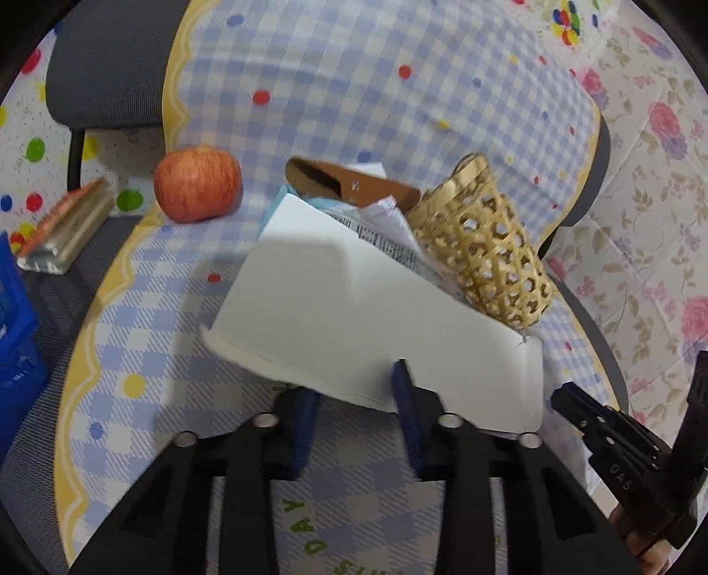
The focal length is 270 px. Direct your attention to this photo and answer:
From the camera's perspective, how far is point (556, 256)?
579 millimetres

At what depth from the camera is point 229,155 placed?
0.193m

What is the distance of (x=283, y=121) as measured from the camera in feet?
0.643

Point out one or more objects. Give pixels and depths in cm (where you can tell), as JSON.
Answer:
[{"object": "red apple", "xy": [197, 184], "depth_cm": 17.2}, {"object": "tipped woven basket", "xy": [491, 248], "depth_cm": 16.8}, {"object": "blue plastic basket", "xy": [18, 319]}]

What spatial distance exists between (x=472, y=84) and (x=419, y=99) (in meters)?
0.070

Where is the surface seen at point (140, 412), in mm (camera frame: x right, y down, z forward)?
(-110, 56, 97)

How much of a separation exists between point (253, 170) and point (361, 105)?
11.9 centimetres

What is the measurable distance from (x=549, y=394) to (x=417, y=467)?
0.711 feet

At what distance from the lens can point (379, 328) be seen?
13.0cm

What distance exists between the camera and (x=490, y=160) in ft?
0.891

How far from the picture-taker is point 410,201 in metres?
0.241

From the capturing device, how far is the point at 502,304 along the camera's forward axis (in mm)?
188

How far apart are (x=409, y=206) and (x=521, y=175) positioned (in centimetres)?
20.5

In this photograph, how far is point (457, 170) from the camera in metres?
0.158

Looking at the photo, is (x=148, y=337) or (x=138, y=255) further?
(x=138, y=255)

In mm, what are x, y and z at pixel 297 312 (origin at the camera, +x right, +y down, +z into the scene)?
(-25, 5, 115)

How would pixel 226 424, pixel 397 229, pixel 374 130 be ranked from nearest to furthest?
pixel 226 424 → pixel 397 229 → pixel 374 130

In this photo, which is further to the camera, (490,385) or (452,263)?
(452,263)
